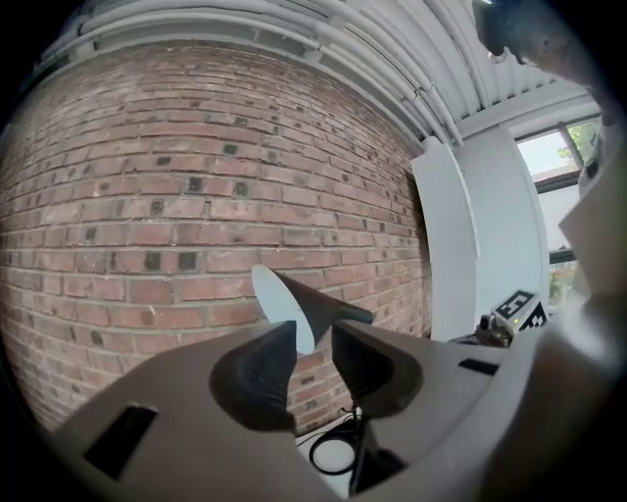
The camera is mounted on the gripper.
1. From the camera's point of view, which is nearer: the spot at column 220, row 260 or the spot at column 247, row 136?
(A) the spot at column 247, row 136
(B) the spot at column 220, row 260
(B) the spot at column 220, row 260
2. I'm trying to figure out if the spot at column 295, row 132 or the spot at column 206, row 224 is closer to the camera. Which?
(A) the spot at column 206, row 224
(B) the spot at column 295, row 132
(A) the spot at column 206, row 224
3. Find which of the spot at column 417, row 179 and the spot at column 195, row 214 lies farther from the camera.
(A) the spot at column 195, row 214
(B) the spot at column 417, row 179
(B) the spot at column 417, row 179
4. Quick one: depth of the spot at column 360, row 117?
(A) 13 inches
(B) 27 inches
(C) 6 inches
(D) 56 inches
(B) 27 inches
